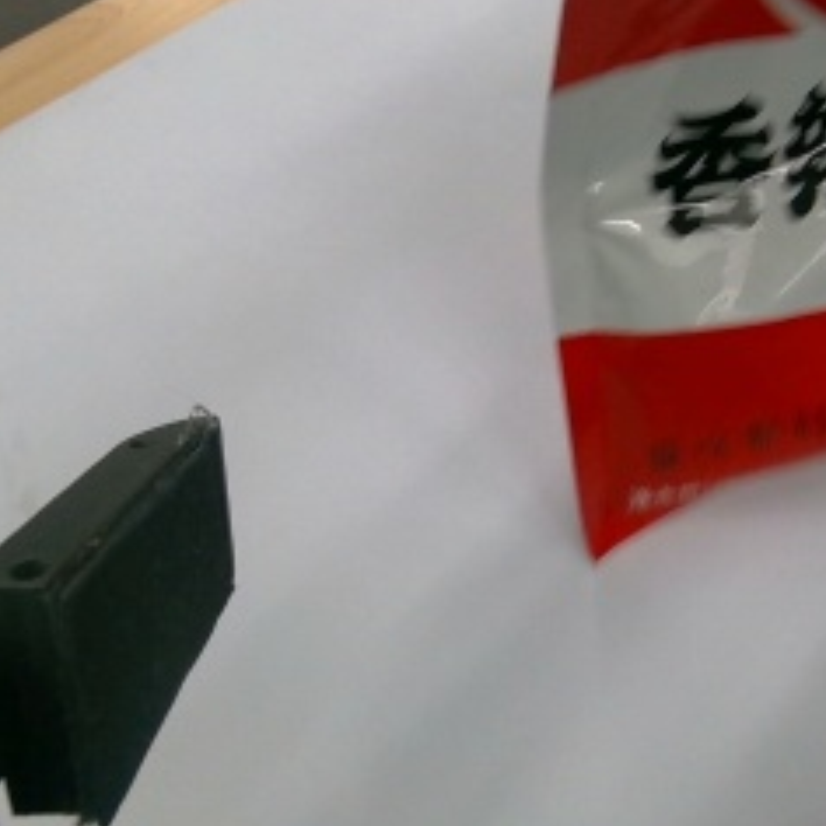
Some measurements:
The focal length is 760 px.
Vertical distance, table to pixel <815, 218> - 0.078 m.
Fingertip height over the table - 0.100 m.
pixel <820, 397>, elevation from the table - 0.040 m.
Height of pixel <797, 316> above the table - 0.059 m.
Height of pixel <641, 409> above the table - 0.042 m.
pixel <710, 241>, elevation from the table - 0.077 m.
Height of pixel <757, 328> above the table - 0.058 m.
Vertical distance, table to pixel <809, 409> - 0.038 m.
